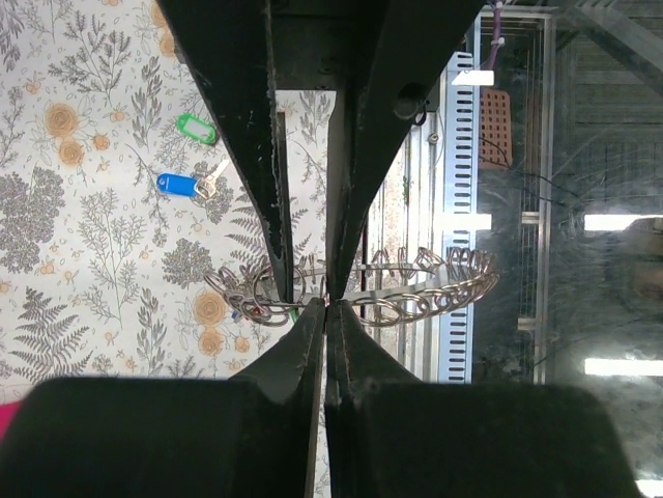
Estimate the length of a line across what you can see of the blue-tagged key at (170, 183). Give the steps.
Actual size ≈ 4.5 cm
Edges: (156, 181), (195, 187)
Apparent size = √((195 − 156)² + (187 − 181)²) = 39 px
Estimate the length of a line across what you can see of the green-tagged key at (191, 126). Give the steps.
Actual size ≈ 5.1 cm
Edges: (177, 119), (215, 138)
Apparent size = √((215 − 177)² + (138 − 119)²) = 42 px
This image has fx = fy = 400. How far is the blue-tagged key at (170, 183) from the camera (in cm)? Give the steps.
Distance = focal length × actual size / apparent size = 400 × 4.5 / 39 = 46.2 cm
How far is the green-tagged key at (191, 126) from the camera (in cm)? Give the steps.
Distance = focal length × actual size / apparent size = 400 × 5.1 / 42 = 48.6 cm
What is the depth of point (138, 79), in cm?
47.8
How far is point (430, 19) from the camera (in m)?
0.08
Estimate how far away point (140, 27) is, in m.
0.48
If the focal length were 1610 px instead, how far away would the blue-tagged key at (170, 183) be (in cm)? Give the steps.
Distance = focal length × actual size / apparent size = 1610 × 4.5 / 39 = 185.8 cm
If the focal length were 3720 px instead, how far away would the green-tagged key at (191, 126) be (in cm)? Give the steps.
Distance = focal length × actual size / apparent size = 3720 × 5.1 / 42 = 451.7 cm
